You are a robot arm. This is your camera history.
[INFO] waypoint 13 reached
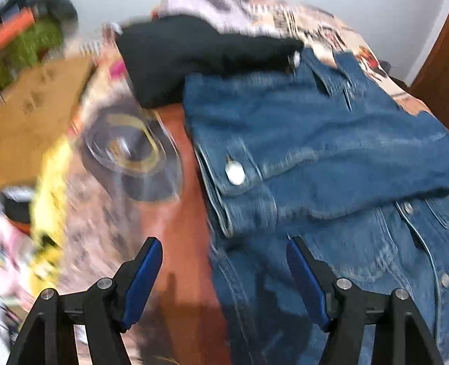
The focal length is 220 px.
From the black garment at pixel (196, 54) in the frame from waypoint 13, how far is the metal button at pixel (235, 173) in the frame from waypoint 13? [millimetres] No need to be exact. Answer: 162 millimetres
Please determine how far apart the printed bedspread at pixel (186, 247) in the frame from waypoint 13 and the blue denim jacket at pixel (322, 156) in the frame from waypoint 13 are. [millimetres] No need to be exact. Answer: 176 millimetres
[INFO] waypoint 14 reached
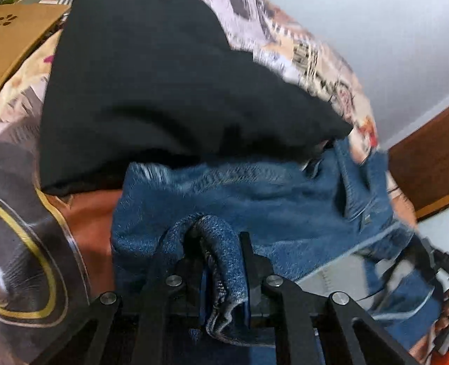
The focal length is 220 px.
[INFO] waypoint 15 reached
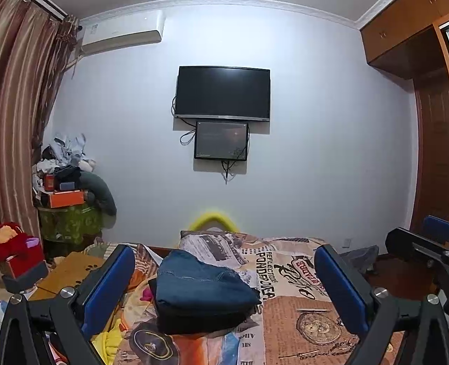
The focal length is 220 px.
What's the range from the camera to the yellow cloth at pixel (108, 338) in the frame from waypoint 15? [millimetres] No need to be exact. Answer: 362 millimetres
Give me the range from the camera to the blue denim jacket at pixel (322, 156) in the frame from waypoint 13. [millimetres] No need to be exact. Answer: 224 millimetres
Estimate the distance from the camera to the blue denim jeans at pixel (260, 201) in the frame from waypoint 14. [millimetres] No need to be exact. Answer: 162 millimetres
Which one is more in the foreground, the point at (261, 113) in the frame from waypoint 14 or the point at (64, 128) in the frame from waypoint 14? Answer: the point at (64, 128) in the frame from waypoint 14
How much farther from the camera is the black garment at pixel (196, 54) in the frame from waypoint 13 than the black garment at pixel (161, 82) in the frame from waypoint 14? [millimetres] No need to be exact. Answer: 137 millimetres
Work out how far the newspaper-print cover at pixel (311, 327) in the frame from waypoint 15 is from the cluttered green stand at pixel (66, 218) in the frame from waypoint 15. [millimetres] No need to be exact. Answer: 1567 millimetres
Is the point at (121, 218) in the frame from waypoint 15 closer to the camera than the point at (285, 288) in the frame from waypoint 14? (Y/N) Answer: N
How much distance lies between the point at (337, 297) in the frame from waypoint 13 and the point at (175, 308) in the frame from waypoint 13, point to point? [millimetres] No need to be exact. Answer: 157 millimetres
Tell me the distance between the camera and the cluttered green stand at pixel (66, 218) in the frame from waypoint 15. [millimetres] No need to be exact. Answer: 1217 millimetres
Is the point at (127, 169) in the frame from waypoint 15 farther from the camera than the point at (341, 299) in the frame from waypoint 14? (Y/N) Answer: Y
